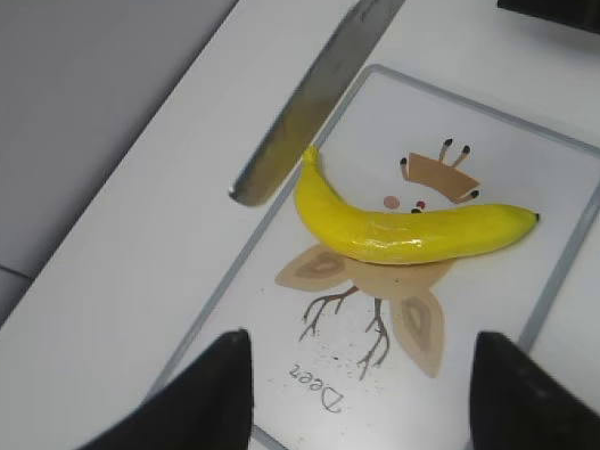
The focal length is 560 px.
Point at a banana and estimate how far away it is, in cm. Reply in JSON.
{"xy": [368, 236], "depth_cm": 39.8}
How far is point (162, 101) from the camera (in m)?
0.549
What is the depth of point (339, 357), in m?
0.404
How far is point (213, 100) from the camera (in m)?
0.524
